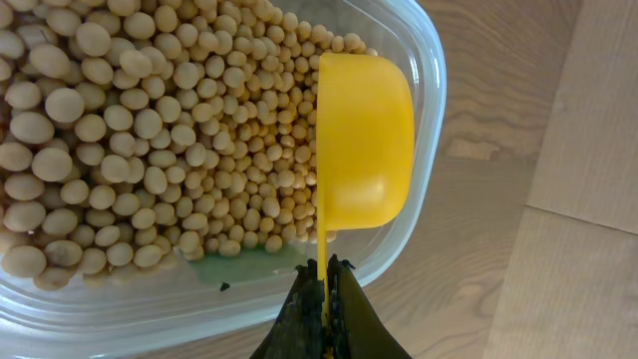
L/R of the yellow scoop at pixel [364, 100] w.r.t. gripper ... right
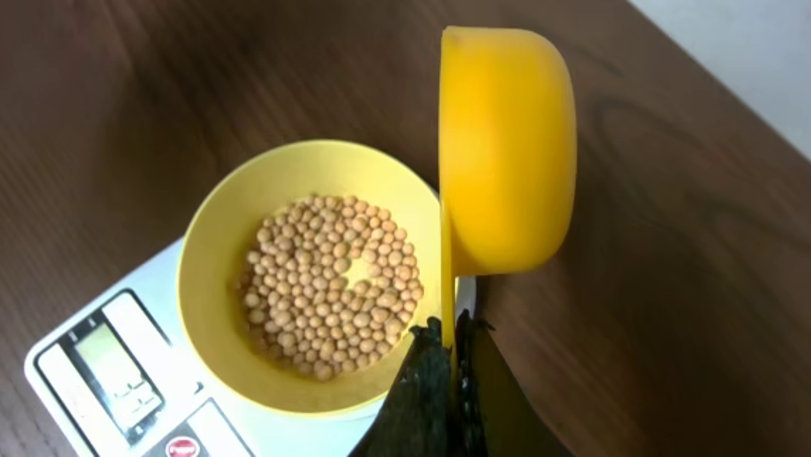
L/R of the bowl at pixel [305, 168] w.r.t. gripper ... left
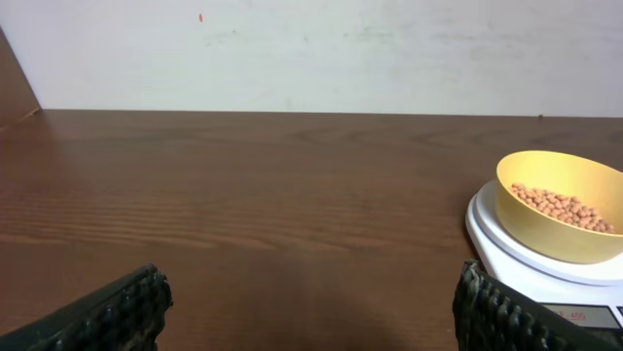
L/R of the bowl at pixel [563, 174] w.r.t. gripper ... right
